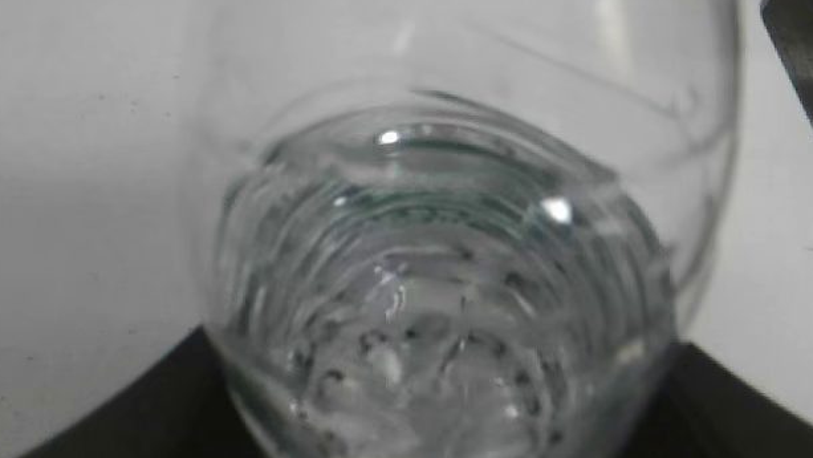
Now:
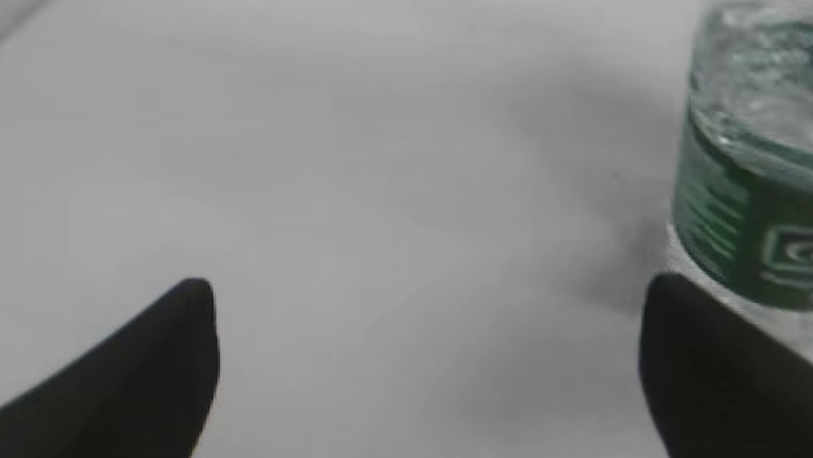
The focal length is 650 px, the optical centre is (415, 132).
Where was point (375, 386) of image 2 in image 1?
out of view
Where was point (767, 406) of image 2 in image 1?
on the gripper
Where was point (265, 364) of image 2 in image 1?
out of view
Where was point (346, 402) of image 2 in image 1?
out of view
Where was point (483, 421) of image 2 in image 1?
out of view
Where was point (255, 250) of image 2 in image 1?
out of view
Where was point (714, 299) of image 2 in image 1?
on the gripper
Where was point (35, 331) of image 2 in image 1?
out of view
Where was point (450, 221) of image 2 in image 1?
out of view
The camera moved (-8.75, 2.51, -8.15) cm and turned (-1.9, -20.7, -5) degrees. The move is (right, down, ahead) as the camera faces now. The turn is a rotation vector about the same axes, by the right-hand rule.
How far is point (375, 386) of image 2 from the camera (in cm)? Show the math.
Same point in image 1: out of view, so can't triangulate
Depth ≈ 24.1 cm
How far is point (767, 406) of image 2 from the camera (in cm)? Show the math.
Same point in image 1: it moves with the camera, so can't triangulate
Depth ≈ 8.1 cm
